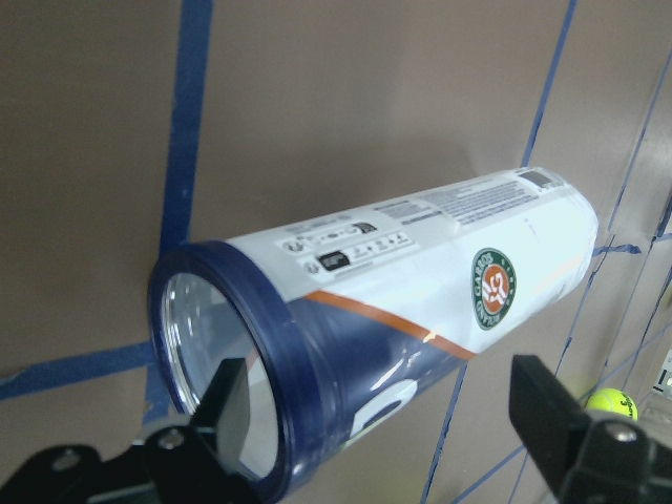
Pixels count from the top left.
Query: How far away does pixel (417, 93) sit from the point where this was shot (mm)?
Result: 225 mm, roughly.
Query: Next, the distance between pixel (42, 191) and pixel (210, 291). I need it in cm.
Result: About 5.5 cm apart.
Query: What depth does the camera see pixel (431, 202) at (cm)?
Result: Close to 18.9 cm.
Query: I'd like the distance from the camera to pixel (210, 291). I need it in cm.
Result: Somewhere near 16.0 cm.
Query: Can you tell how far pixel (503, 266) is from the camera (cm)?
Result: About 18.5 cm.
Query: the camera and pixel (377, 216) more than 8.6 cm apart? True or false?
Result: True.
